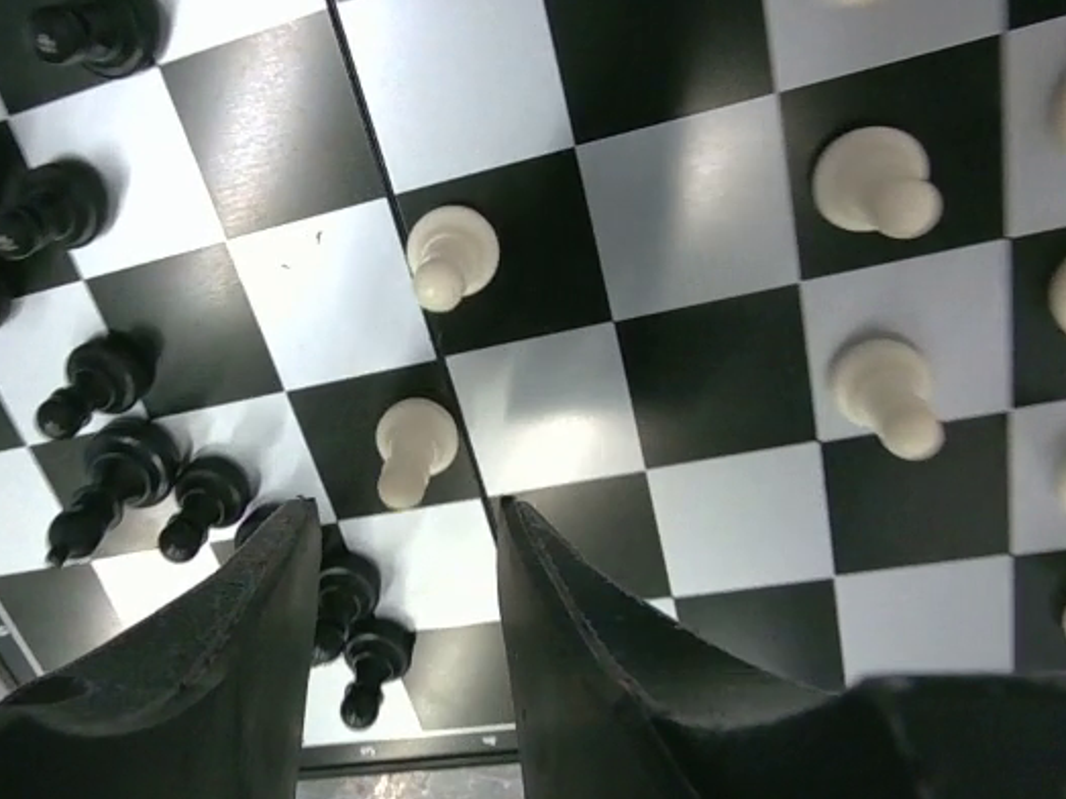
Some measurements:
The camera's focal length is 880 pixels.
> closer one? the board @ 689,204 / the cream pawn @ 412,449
The board is closest.
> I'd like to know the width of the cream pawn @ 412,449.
Looks like 15 millimetres.
